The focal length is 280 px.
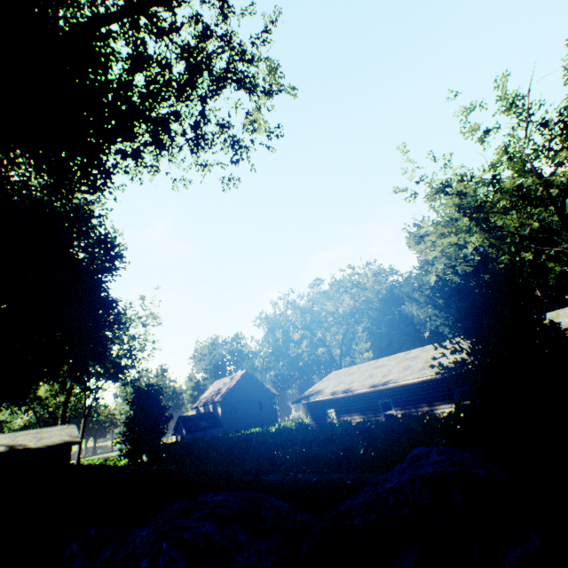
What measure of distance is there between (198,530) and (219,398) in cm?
4671

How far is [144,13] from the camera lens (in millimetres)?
6965

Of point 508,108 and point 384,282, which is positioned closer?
point 508,108

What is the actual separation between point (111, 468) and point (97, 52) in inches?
614

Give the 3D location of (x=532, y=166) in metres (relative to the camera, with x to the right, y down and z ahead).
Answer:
(19.67, -9.32, 22.52)

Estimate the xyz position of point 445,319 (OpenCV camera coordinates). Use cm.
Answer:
(341, 76, 598)

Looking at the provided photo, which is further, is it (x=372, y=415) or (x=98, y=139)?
(x=372, y=415)

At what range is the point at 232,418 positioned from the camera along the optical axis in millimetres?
44719

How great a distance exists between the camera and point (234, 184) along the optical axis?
611 inches

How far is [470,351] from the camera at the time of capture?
5020 millimetres

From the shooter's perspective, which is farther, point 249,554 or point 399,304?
point 399,304

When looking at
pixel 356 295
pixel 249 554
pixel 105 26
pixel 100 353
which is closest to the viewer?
pixel 249 554

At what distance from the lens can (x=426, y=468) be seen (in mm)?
3613

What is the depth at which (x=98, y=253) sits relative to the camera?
77.6 feet

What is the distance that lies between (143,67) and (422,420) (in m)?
14.2

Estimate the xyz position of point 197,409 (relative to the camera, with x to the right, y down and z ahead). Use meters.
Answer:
(-15.23, 22.11, 50.00)

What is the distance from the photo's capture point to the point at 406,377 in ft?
57.7

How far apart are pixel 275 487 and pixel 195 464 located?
55.9 feet

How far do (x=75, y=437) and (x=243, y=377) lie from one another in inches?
951

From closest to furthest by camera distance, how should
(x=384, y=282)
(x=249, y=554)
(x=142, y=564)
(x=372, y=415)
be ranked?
(x=142, y=564) < (x=249, y=554) < (x=372, y=415) < (x=384, y=282)

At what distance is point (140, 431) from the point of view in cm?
2231

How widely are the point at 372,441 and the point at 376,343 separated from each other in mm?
67429

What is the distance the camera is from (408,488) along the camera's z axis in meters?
3.18
